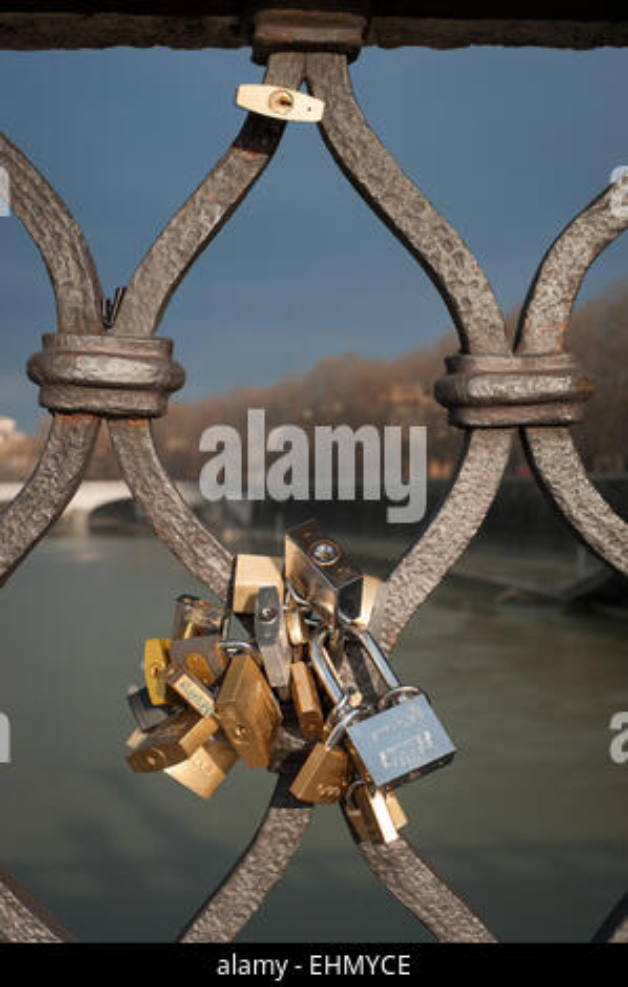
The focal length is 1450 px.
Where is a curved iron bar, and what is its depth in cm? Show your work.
Pixel: (463, 311)
Opposite edges: (341, 55), (458, 555)
Span in pixels = √((458 - 341)² + (555 - 55)²) = 514 px
Physical span ≈ 27.3 cm
Distance = focal length · physical span / span in pixels = 1450 · 27.3 / 514 = 77.0 cm
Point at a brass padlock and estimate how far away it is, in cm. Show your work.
Pixel: (248, 710)
Opposite edges: (238, 656), (259, 767)
Span in pixels = √((259 - 238)² + (767 - 656)²) = 113 px
Physical span ≈ 5.8 cm
Distance = focal length · physical span / span in pixels = 1450 · 5.8 / 113 = 74.4 cm
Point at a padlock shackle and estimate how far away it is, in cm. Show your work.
Pixel: (326, 668)
Opposite edges: (314, 635), (337, 704)
Span in pixels = √((337 - 314)² + (704 - 635)²) = 73 px
Physical span ≈ 3.8 cm
Distance = focal length · physical span / span in pixels = 1450 · 3.8 / 73 = 75.5 cm
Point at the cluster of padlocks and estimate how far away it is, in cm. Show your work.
Pixel: (286, 681)
Opposite edges: (152, 639), (442, 765)
Span in pixels = √((442 - 152)² + (765 - 639)²) = 316 px
Physical span ≈ 16.3 cm
Distance = focal length · physical span / span in pixels = 1450 · 16.3 / 316 = 74.8 cm
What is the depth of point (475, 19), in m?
0.80
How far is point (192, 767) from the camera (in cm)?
78.0
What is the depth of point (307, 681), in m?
0.75
